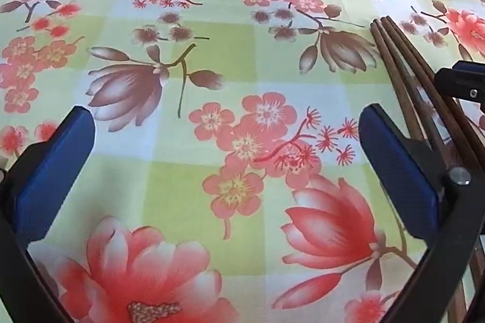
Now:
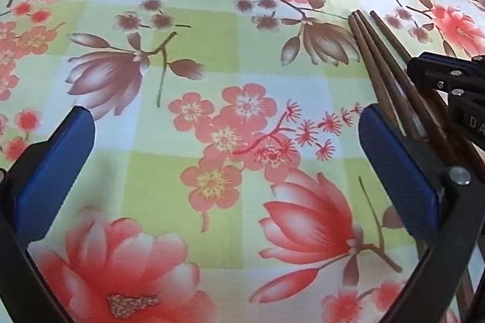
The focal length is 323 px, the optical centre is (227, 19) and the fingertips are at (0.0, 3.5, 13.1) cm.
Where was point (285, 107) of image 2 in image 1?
[305, 114]
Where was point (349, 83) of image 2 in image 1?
[367, 89]
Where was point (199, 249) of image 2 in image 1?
[221, 256]
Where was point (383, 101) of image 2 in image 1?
[405, 106]
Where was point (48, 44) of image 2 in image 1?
[68, 57]
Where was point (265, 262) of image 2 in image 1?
[288, 268]
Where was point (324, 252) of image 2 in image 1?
[346, 256]
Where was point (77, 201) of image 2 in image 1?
[97, 210]
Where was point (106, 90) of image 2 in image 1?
[126, 102]
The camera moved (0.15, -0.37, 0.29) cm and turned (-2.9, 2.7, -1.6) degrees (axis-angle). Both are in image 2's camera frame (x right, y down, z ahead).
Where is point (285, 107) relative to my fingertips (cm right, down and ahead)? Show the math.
Same point in image 1: (305, 114)
Lens distortion: small
Corrected for the turn = (305, 114) rotated by (2.9, -2.7, 1.6) degrees = (286, 98)
Shift in y = 98 - 107 = -9 px, too small to triangulate
Depth ≈ 18.2 cm
Right of the camera ≈ 3.4 cm
Down from the camera ≈ 5.1 cm
From the fingertips = (right, down, depth) - fingertips = (3.4, 5.1, 18.2) - (0.0, 3.5, 13.1) = (3.4, 1.6, 5.1) cm
Would closing now pinch that exact spot? no
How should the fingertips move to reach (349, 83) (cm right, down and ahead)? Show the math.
Same point in image 1: (367, 89)
Lens distortion: too large to triangulate
Depth ≈ 20.0 cm
Right of the camera ≈ 8.1 cm
Down from the camera ≈ 4.2 cm
From the fingertips = (right, down, depth) - fingertips = (8.1, 4.2, 20.0) - (0.0, 3.5, 13.1) = (8.1, 0.7, 6.9) cm
Would closing now pinch that exact spot? no
